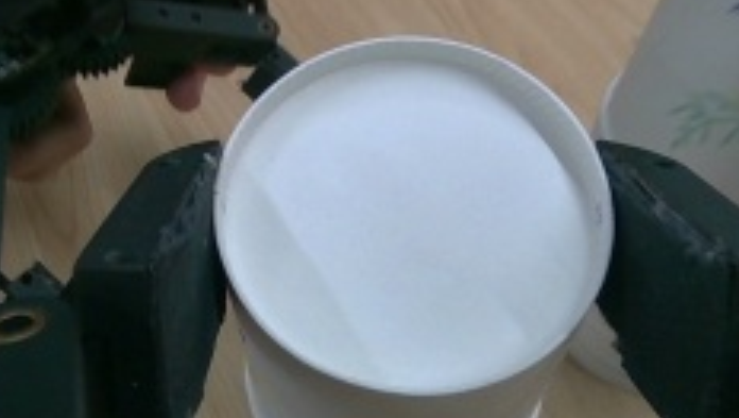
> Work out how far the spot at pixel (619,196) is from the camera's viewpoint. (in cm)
9.0 centimetres.
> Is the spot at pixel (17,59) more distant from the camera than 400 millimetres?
Nope.
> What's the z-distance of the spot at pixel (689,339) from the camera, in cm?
7.8 centimetres.
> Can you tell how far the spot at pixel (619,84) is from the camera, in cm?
18.9 centimetres.
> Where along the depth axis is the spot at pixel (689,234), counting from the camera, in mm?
78 millimetres.
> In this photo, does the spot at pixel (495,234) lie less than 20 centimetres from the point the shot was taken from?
Yep.
